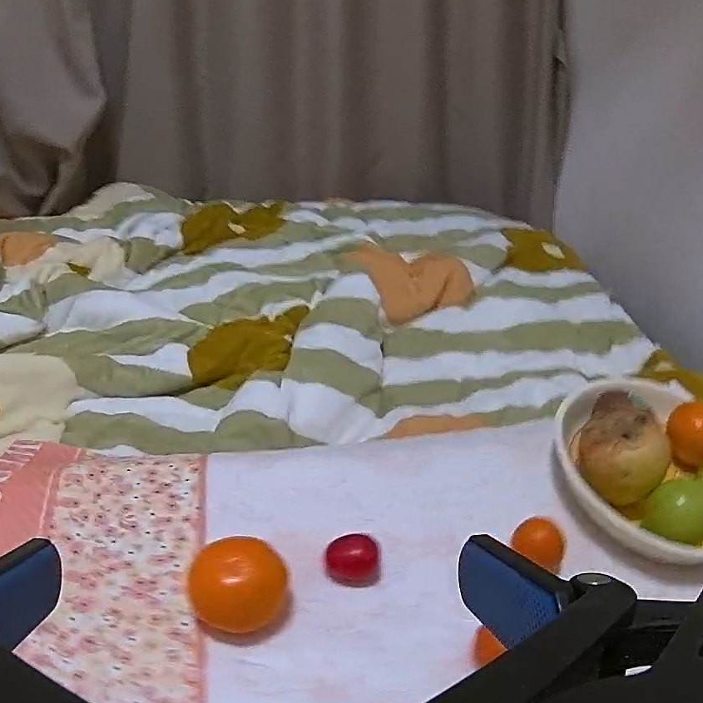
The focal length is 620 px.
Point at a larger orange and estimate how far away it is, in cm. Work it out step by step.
Pixel: (240, 576)
Opposite edges: (187, 584), (287, 584)
Apparent size = 287 - 187 = 100 px
True size ~ 5.5 cm
Depth = focal length * true size / apparent size = 620 * 5.5 / 100 = 34.1 cm
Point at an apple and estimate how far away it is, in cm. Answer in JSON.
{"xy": [679, 507], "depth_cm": 34.2}
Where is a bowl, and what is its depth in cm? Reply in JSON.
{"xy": [624, 534], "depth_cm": 35.7}
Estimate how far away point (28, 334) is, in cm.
93.7
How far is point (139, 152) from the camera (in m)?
1.364
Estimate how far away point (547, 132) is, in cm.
128.6
